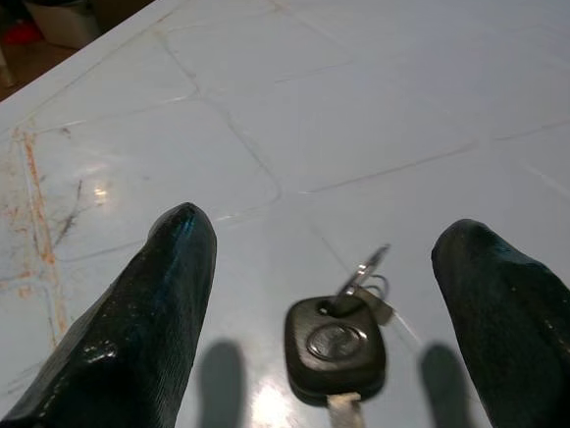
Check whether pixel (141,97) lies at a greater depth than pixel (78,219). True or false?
true
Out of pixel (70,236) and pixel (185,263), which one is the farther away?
pixel (70,236)
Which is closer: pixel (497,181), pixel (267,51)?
pixel (497,181)
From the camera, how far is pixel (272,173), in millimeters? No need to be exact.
around 197 millimetres
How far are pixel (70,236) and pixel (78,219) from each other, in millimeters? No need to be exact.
around 10 millimetres
